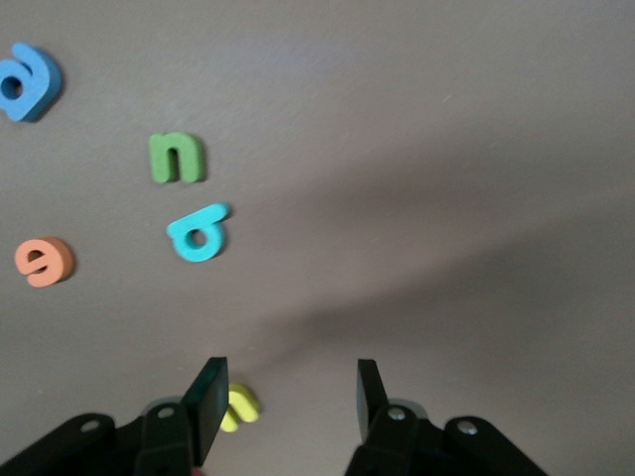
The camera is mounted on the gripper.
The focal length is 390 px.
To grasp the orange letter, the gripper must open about 28 mm.
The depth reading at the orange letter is 199 mm.
